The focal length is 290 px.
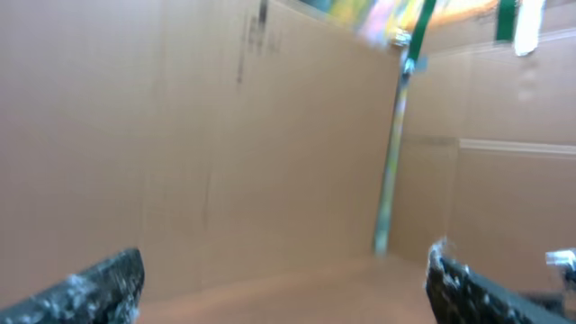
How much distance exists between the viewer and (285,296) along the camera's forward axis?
72.2 centimetres

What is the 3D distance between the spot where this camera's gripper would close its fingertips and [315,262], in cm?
89.9

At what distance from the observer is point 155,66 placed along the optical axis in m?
0.598

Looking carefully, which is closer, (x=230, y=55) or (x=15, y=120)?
(x=15, y=120)

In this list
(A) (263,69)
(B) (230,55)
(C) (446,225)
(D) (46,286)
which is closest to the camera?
(D) (46,286)

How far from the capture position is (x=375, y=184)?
1096 mm

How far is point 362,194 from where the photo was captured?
1.054 m

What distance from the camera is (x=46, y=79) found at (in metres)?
0.496

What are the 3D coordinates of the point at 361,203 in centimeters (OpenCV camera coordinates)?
(26.2, 14.8, 105.6)

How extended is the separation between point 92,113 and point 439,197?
102.2 centimetres

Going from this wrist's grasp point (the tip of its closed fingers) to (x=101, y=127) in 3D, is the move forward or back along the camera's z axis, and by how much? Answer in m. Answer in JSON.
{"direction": "forward", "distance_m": 0.456}

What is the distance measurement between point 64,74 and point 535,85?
1.120 m

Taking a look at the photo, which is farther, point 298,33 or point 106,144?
point 298,33

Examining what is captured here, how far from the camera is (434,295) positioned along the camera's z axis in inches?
3.59

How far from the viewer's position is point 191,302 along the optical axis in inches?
25.45

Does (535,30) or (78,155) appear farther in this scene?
(535,30)

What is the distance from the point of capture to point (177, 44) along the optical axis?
24.39 inches

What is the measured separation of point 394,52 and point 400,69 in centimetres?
7.1

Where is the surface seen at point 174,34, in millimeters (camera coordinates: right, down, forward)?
(-242, -271, 614)

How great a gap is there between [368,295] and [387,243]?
0.429 meters

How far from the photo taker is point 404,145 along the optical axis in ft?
3.661

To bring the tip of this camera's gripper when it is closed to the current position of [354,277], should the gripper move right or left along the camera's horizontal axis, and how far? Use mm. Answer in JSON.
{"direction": "right", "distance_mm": 196}

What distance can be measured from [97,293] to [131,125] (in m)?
0.586

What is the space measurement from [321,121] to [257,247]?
1.361 feet

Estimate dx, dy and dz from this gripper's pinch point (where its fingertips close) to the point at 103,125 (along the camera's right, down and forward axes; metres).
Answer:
(-0.353, -0.105, 0.458)

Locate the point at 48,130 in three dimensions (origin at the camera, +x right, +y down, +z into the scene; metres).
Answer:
(-0.420, -0.057, 0.505)

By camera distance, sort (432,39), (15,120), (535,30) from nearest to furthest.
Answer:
(15,120), (535,30), (432,39)
